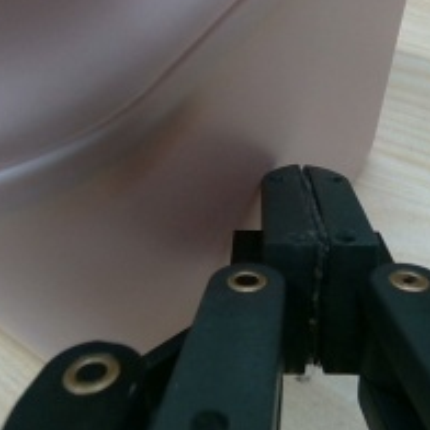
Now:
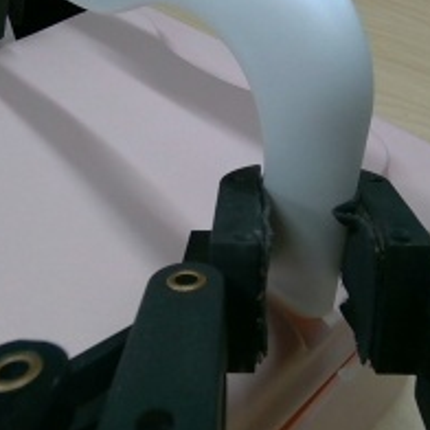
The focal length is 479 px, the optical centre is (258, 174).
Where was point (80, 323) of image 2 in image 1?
out of view
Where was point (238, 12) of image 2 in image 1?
out of view
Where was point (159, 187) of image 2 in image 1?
out of view
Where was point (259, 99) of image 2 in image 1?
out of view
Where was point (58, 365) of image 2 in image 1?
on the gripper
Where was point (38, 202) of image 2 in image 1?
out of view
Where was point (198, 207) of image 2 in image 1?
out of view
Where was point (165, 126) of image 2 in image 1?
out of view
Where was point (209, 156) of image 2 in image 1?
out of view
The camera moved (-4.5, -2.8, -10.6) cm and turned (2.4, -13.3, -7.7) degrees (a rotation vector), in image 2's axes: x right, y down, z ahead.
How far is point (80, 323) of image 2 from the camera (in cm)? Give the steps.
Match in image 1: out of view, so can't triangulate
Estimated depth ≈ 10.1 cm
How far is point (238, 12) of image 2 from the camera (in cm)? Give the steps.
Match in image 1: out of view, so can't triangulate
Estimated depth ≈ 7.8 cm
